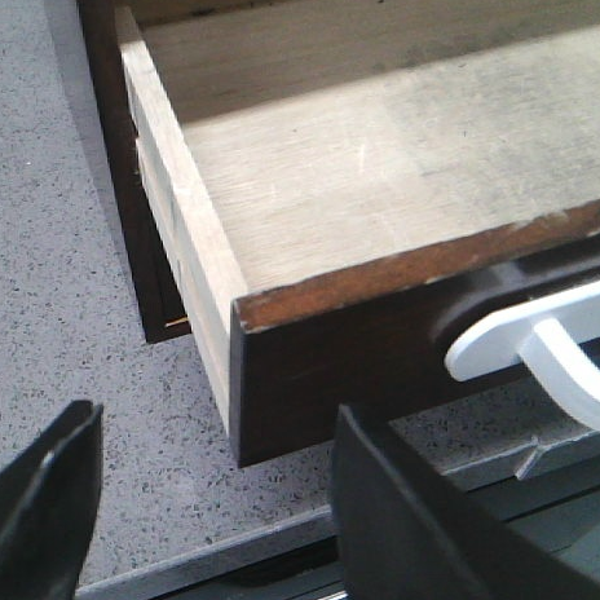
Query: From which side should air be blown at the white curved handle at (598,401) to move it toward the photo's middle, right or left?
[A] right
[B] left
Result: A
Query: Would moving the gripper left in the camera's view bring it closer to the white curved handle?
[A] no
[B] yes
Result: A
